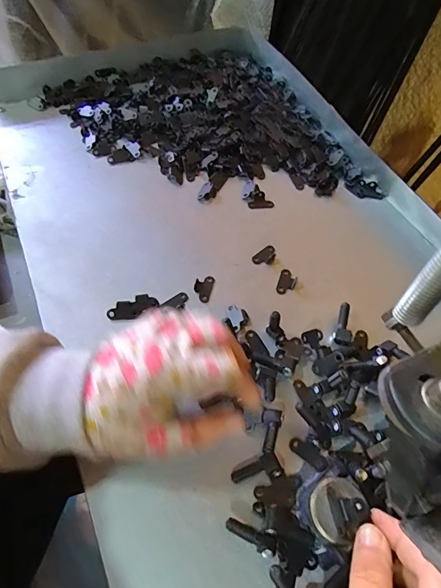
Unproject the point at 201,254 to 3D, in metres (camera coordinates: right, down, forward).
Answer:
(-0.019, -0.040, 0.397)

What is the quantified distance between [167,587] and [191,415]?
0.113m

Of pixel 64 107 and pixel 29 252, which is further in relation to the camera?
pixel 64 107

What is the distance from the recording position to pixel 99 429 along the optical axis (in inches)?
8.98

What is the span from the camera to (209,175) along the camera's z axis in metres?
0.459

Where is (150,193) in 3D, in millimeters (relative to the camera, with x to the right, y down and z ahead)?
(-79, -113, 440)

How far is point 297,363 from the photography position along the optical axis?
339 mm

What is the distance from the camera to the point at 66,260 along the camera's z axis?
388mm

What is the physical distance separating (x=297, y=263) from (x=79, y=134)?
0.319 meters

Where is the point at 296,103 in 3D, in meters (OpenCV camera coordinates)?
(0.100, -0.252, 0.522)

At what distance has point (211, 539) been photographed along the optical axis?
0.271 m

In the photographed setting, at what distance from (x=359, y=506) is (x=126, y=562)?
6.05 inches

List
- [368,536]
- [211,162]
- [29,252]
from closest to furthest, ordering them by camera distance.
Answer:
[368,536], [29,252], [211,162]

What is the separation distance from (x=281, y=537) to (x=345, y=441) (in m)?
0.085

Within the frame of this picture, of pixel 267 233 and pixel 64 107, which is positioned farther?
pixel 64 107

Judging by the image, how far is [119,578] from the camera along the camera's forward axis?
0.834ft

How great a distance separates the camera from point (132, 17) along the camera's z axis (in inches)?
40.71

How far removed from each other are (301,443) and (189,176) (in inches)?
12.24

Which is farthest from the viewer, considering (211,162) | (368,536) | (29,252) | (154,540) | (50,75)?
(50,75)

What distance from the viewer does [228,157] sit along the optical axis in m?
0.470

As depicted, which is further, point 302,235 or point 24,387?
point 302,235

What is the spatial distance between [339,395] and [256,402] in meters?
0.110

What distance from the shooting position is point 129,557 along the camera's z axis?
26.0 centimetres
